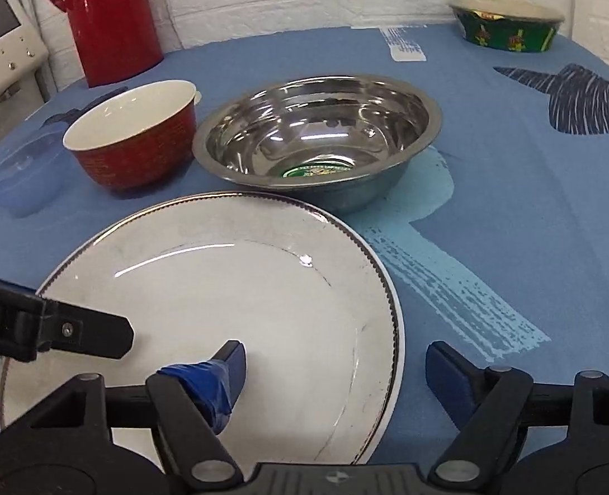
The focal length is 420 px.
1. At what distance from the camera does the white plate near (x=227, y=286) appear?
19.6 cm.
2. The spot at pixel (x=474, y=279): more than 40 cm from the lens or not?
No.
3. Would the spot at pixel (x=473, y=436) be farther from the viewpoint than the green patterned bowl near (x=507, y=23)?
No.
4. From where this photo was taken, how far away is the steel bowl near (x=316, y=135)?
27.4 cm.
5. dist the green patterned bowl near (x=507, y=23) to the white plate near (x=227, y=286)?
46.0 cm.
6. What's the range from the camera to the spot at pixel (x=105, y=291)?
20.0 cm.
